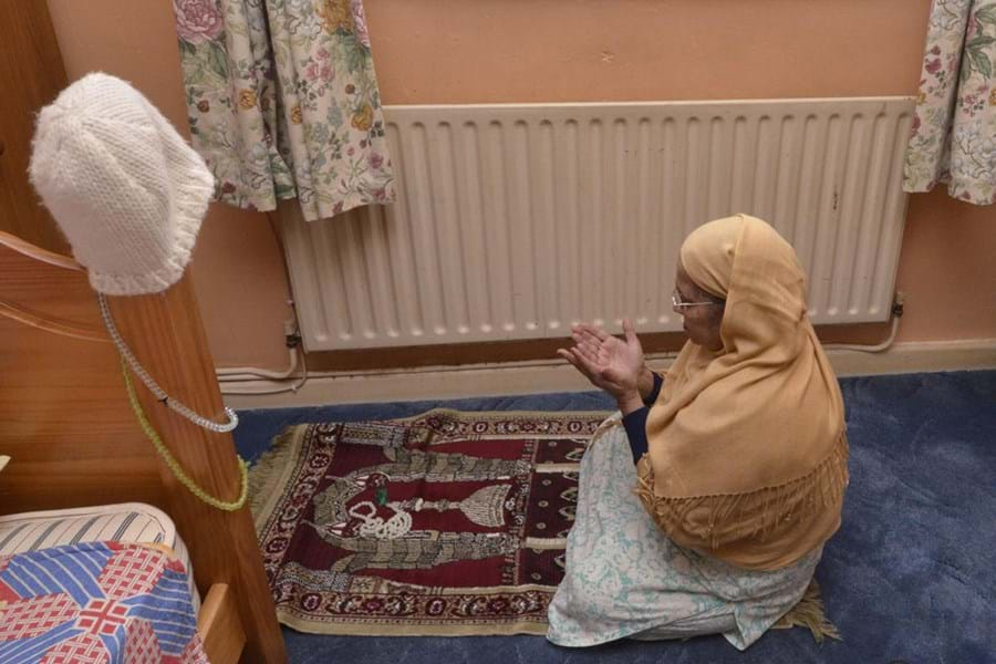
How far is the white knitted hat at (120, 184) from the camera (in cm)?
76.2
